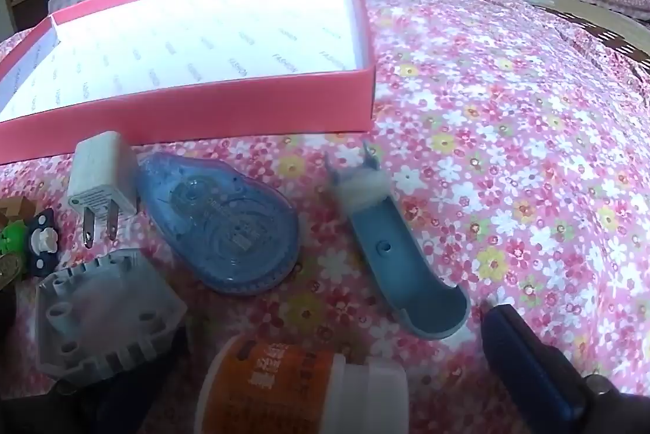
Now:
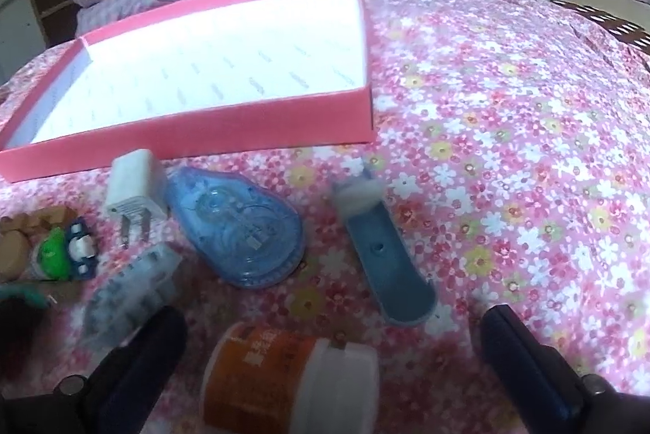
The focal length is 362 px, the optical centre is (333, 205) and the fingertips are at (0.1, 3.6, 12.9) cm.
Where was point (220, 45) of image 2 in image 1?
[198, 26]
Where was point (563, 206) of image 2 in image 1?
[573, 205]
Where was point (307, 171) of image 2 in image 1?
[298, 160]
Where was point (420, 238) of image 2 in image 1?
[429, 237]
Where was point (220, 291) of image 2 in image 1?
[201, 298]
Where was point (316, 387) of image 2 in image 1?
[341, 411]
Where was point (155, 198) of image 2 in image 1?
[123, 189]
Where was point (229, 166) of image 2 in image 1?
[207, 154]
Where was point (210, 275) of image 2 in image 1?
[189, 280]
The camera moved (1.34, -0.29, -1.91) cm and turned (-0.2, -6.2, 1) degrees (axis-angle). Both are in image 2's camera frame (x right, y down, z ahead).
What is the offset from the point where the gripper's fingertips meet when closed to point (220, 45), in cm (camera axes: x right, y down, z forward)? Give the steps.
Same point in image 1: (198, 26)
Lens distortion: too large to triangulate
Estimated depth ≈ 25.7 cm
Right of the camera ≈ -9.0 cm
Down from the camera ≈ -12.6 cm
From the fingertips = (right, down, depth) − fingertips = (-9.0, -12.6, 25.7) − (0.1, 3.6, 12.9) = (-9.1, -16.2, 12.8) cm
Between the fingers? no
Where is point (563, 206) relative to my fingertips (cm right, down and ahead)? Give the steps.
Same point in image 1: (573, 205)
Lens distortion: too large to triangulate
Estimated depth ≈ 13.9 cm
Right of the camera ≈ 10.3 cm
Down from the camera ≈ 0.1 cm
From the fingertips = (right, down, depth) − fingertips = (10.3, 0.1, 13.9) − (0.1, 3.6, 12.9) = (10.2, -3.5, 1.0) cm
Between the fingers? no
